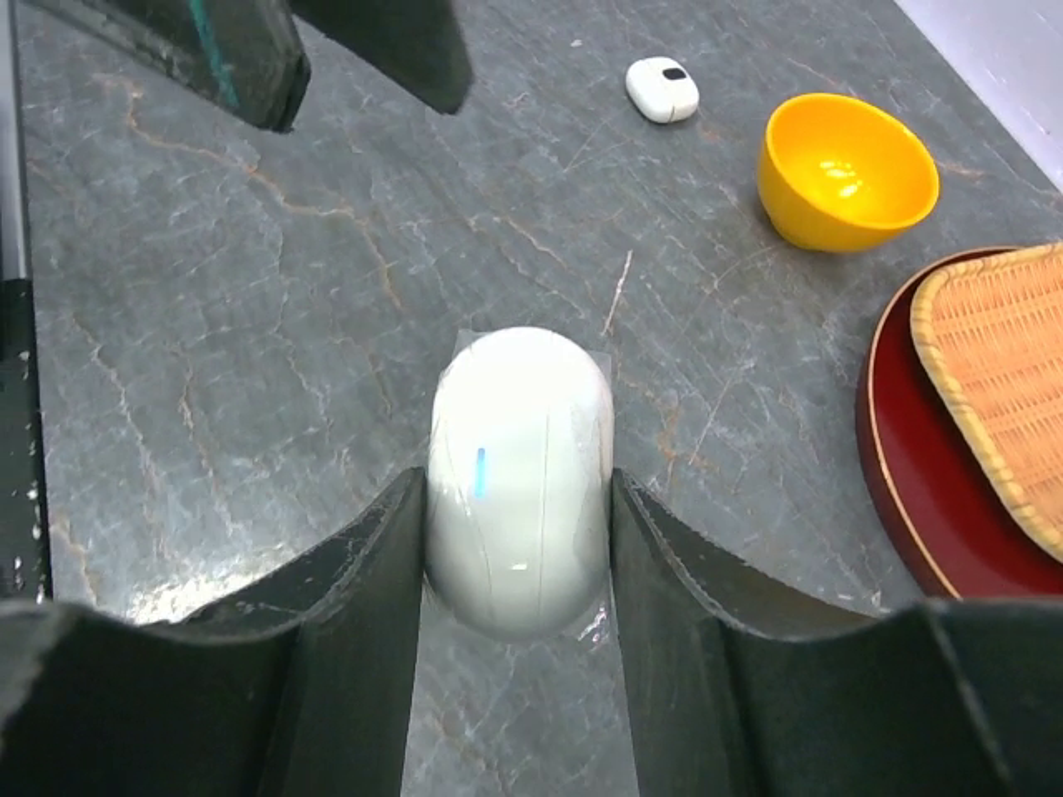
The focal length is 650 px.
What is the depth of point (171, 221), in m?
0.37
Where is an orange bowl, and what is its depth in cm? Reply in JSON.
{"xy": [847, 178], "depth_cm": 42.8}
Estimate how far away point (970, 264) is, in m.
0.40
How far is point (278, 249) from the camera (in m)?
0.37
